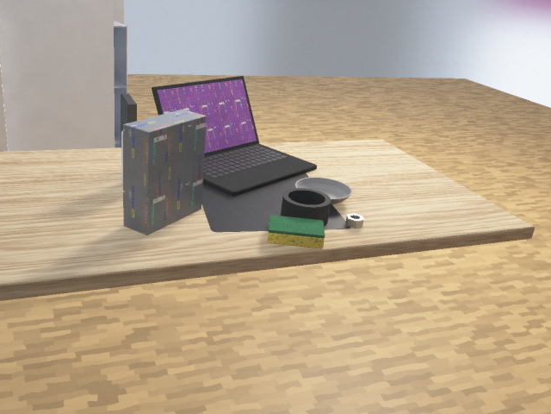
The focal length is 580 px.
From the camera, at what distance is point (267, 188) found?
1335mm

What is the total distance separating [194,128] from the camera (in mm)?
1093

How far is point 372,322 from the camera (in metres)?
2.15

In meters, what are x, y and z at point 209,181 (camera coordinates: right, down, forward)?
(-0.148, -0.057, 1.308)

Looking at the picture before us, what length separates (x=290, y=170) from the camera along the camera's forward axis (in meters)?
1.43

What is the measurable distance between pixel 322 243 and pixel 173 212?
0.29 meters

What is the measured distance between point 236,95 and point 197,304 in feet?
2.92

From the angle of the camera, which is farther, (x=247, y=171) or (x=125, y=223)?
(x=247, y=171)

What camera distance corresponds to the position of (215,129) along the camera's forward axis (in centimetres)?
148.4

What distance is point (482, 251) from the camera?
2.78 meters

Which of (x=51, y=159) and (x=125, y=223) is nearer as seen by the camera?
(x=125, y=223)

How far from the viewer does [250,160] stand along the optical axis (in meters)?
1.46

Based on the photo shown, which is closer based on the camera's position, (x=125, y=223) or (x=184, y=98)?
(x=125, y=223)

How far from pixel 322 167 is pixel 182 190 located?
492 mm

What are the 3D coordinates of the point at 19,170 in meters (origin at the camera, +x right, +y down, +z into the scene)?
(-0.571, -0.082, 1.285)

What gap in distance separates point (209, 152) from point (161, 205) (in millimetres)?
415

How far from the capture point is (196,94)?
144.9 cm

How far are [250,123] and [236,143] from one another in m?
0.08

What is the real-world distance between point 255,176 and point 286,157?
17.3 centimetres

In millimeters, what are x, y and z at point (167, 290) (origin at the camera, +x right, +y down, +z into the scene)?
(-408, 313, 2193)

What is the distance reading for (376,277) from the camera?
245.1cm
